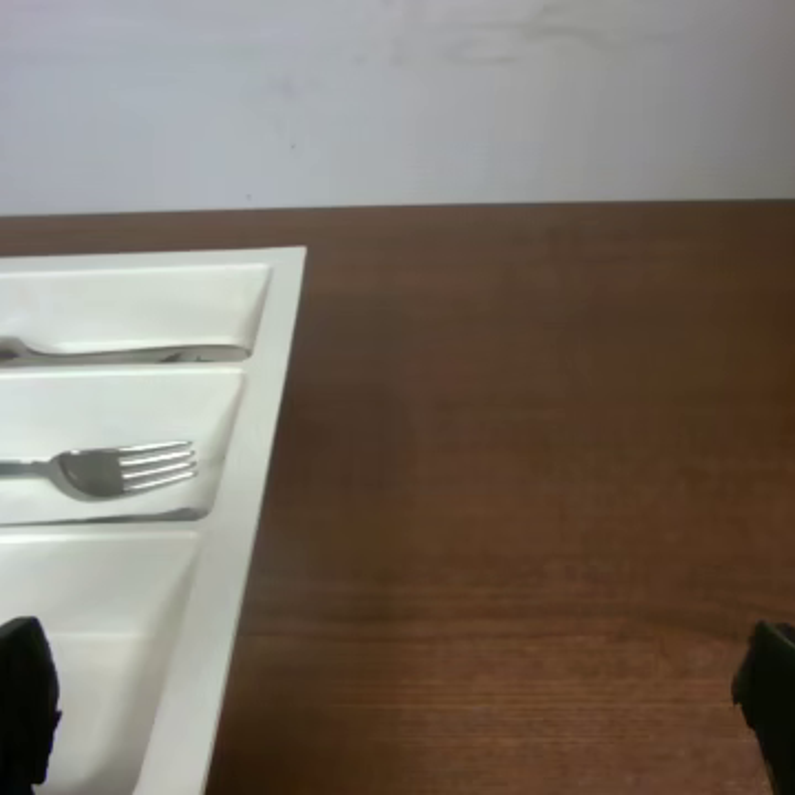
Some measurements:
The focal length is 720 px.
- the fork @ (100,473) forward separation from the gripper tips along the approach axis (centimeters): 22.1
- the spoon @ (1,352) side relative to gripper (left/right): left
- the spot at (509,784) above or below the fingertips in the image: below
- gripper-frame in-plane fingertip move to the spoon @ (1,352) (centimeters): 23.8 left, 8.2 down
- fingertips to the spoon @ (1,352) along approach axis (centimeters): 32.4
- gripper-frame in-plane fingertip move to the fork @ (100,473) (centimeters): 14.2 left, 10.4 down
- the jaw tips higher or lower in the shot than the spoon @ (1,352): lower
